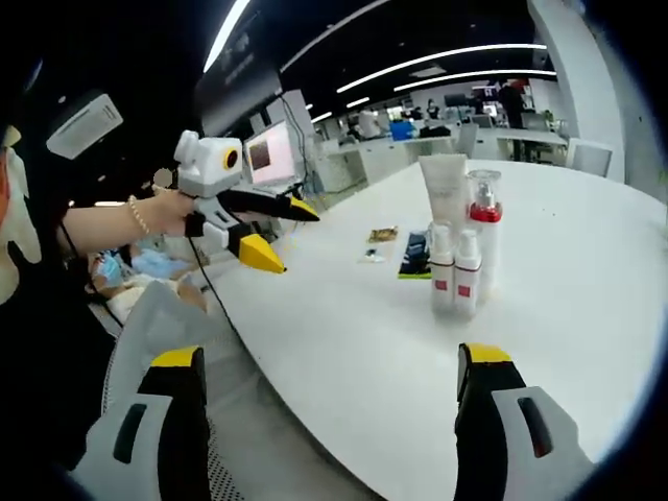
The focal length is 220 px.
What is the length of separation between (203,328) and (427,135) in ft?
9.284

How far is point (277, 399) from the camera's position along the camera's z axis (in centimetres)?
24.5

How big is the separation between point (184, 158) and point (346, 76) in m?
5.488

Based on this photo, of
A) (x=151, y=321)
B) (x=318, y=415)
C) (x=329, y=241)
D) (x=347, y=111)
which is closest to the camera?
(x=318, y=415)

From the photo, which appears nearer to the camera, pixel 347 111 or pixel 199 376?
pixel 199 376

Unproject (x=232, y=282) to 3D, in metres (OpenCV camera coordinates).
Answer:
(-0.263, 0.081, 0.548)

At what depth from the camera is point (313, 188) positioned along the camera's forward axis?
4208 millimetres

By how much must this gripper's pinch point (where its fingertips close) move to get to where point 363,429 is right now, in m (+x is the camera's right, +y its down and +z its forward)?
(0.021, 0.119, 0.036)

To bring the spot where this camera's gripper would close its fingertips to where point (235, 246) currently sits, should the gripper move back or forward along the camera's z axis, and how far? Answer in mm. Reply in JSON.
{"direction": "forward", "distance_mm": 65}

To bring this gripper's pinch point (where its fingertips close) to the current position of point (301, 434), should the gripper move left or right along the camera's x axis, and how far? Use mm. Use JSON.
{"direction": "left", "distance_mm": 46}

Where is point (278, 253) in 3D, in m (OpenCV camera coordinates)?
(-0.147, 0.003, 0.609)

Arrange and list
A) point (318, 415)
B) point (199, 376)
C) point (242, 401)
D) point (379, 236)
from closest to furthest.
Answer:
point (199, 376) → point (318, 415) → point (242, 401) → point (379, 236)

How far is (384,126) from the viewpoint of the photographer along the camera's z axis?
4.722 metres

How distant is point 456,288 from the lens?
219 mm

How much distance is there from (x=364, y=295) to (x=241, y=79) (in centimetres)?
79.0

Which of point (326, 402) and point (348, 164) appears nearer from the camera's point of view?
point (326, 402)

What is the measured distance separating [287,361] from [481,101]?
543.4cm

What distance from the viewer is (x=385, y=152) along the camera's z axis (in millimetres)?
2610

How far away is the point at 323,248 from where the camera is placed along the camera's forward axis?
1.775 feet

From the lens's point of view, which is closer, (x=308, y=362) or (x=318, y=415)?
(x=318, y=415)

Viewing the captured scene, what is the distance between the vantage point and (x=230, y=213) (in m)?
0.224

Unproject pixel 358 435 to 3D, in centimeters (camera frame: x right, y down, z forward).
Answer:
(2.7, 17.9, 15.9)

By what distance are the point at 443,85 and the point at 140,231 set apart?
6.214 meters

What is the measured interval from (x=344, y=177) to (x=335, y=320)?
12.560 ft

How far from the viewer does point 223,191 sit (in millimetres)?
248

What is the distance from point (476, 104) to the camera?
3180 mm

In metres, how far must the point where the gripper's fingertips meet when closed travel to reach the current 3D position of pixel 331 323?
0.195
